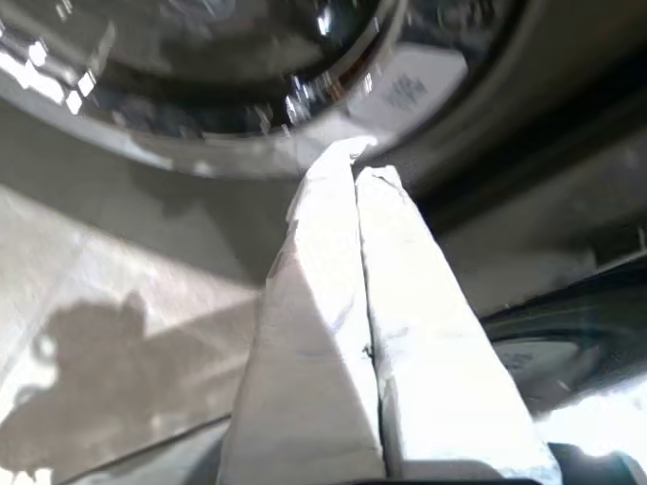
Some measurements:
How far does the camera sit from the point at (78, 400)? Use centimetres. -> 78.9 cm, roughly.
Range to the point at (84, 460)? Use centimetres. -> The point at (84, 460) sits about 77.8 cm away.
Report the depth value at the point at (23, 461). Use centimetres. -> 75.0 cm from the camera.
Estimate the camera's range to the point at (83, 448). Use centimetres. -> Its depth is about 77.8 cm.
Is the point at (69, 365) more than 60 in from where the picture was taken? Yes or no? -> No.
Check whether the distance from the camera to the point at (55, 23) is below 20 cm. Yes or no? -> No.
